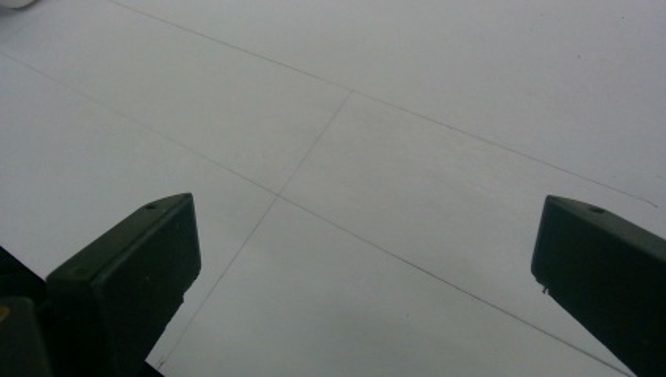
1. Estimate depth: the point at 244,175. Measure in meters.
0.220 m.
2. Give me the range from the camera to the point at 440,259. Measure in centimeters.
18.5 cm.
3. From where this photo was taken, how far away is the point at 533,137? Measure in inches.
8.4 in.
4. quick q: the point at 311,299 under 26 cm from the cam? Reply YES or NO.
YES.
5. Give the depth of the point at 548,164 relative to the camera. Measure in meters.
0.204 m.
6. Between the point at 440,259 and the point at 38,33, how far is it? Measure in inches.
15.1 in.
